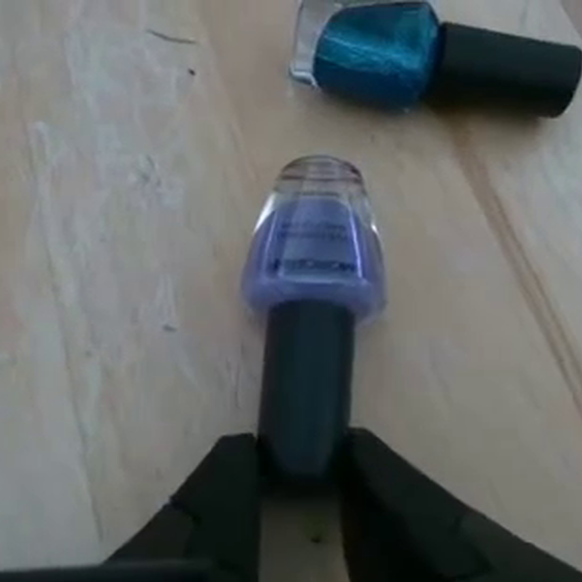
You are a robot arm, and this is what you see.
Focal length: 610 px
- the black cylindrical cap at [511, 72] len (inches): 1.2
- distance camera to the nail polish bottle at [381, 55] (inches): 4.9
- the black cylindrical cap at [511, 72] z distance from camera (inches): 5.0
